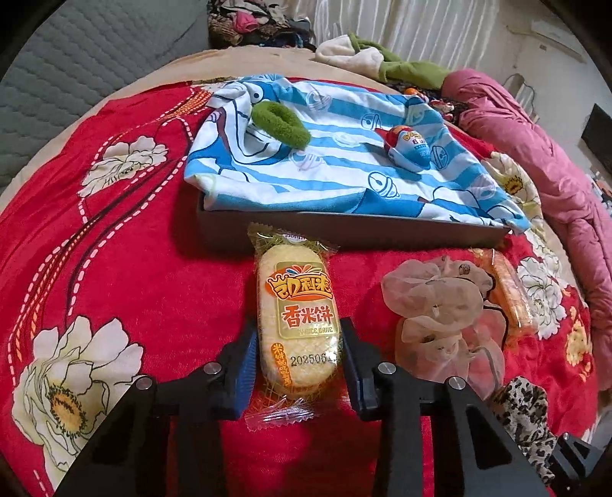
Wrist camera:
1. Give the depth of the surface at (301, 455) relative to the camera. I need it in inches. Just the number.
3.1
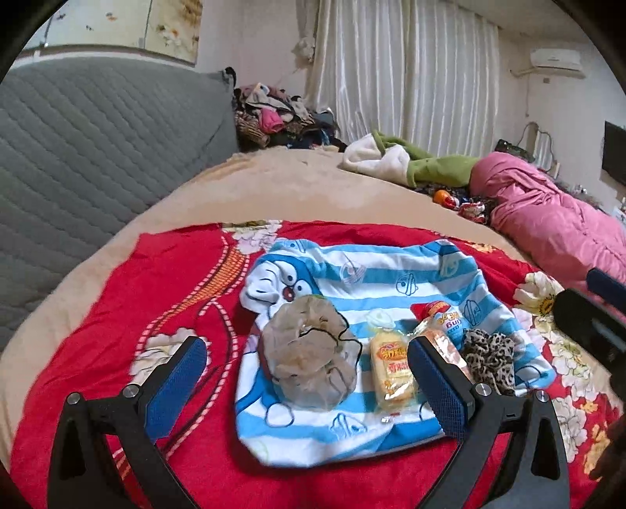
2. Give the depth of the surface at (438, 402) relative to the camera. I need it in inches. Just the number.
2.9
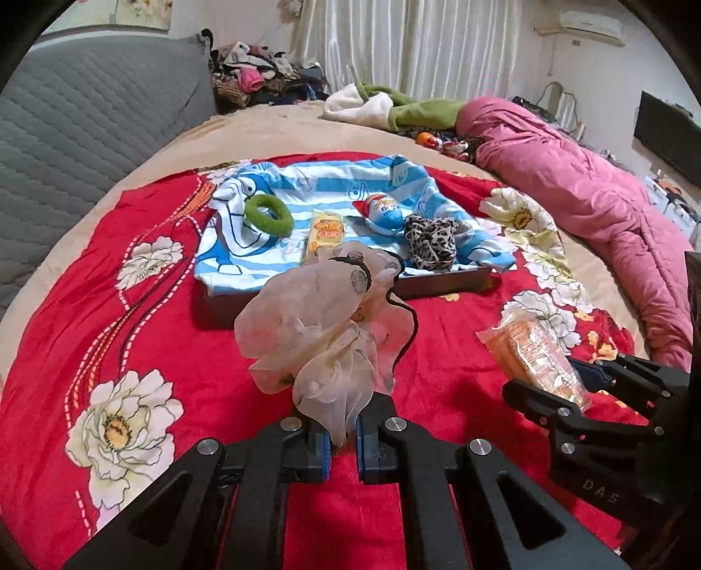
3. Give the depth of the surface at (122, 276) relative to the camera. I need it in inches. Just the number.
9.7
